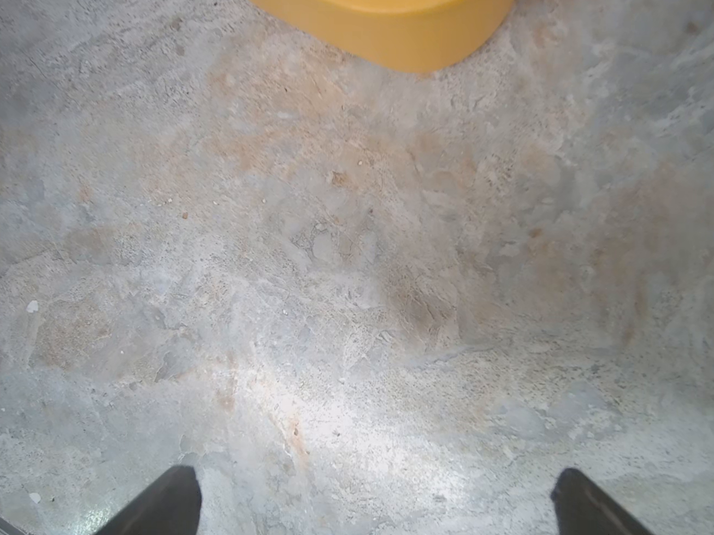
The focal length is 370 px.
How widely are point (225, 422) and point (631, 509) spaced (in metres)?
0.198

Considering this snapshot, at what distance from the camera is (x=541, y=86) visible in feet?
0.523

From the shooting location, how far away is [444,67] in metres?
0.170

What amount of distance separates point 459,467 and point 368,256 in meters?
0.103

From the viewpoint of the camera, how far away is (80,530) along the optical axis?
23.0 cm

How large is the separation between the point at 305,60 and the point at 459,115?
0.083 meters

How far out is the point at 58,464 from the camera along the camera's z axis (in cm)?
23.4

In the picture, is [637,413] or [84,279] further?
[84,279]

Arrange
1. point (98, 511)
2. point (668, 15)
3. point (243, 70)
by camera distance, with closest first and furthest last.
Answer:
point (668, 15) → point (243, 70) → point (98, 511)

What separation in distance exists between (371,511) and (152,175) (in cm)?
20.6

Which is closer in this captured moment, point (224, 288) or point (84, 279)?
point (224, 288)

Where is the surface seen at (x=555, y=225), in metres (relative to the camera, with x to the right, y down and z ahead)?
(0.088, -0.017, 0.159)

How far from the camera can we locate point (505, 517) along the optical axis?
0.166m

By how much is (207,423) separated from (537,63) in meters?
0.236

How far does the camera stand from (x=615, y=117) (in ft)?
0.499

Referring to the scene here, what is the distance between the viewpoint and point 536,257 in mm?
162

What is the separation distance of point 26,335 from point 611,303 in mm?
331

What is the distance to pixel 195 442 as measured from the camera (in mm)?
209

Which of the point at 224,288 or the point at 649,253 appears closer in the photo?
the point at 649,253

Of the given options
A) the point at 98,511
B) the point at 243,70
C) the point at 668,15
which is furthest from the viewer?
the point at 98,511

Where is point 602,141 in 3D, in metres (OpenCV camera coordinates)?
(0.106, -0.050, 0.154)

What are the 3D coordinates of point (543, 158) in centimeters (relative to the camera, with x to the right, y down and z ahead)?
(8.3, -4.5, 16.0)

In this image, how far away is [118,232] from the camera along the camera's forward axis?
0.221 meters
